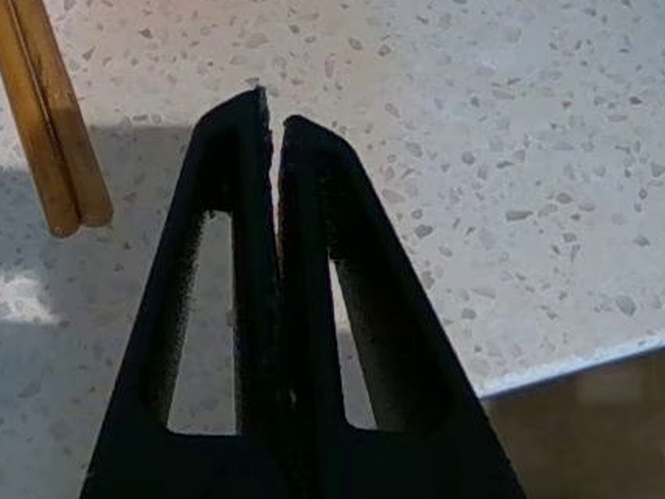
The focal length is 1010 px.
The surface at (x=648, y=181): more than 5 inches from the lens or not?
Yes.
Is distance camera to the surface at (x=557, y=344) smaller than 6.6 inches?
No.
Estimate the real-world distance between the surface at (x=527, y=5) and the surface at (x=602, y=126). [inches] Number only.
1.6
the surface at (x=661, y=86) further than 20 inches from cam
No.
